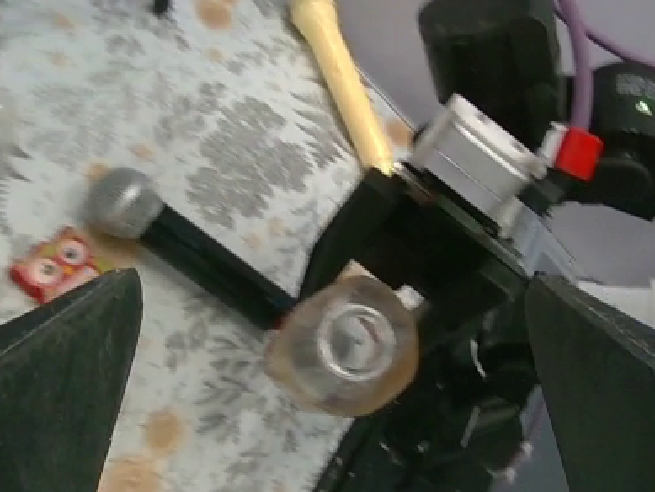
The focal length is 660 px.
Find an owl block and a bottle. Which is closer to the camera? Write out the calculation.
Owl block: at (63, 262), depth ≈ 44.3 cm
Bottle: at (340, 354), depth ≈ 28.3 cm
Compare the depths: 28.3 < 44.3
Answer: bottle
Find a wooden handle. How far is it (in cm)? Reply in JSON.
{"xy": [314, 12], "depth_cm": 69.5}
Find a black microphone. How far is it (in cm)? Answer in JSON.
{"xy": [123, 206], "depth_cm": 45.7}
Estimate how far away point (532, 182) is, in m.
0.28
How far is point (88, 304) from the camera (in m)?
0.12
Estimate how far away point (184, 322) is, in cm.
49.4
